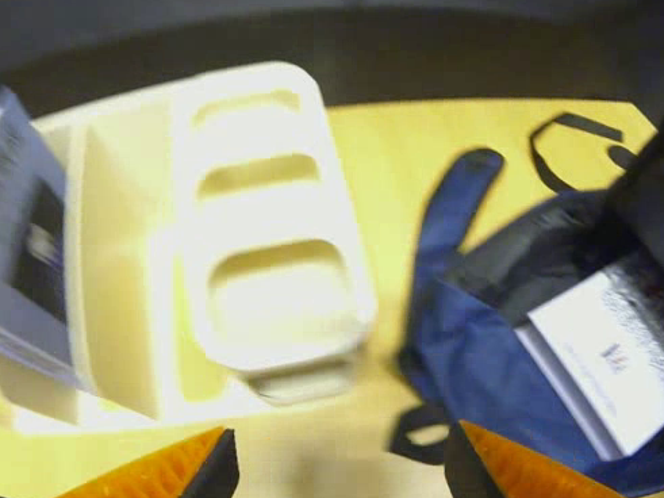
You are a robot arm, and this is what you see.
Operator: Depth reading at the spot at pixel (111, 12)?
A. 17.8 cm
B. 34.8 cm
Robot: B
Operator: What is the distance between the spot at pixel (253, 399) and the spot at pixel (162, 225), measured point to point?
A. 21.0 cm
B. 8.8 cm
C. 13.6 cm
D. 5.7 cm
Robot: A
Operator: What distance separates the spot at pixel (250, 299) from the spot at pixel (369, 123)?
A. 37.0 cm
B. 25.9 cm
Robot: A
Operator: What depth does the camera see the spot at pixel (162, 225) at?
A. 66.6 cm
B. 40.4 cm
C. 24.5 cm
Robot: B
